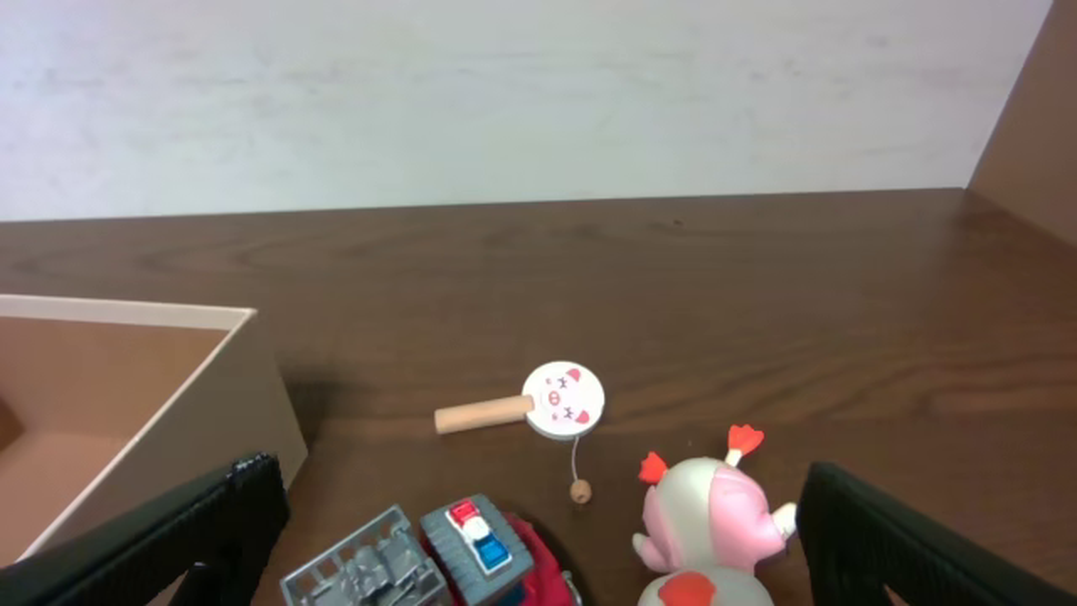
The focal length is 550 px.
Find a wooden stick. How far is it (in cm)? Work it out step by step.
Position in the image: (477, 414)
Opposite edges: (437, 422), (533, 405)
Apparent size = sqrt((533 - 437)**2 + (422 - 405)**2) = 97 px
Real size ~ 5.7 cm
Depth = focal length * real size / apparent size = 550 * 5.7 / 97 = 32.3 cm
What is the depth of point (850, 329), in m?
0.409
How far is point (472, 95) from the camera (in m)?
0.549
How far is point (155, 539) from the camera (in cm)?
6.9
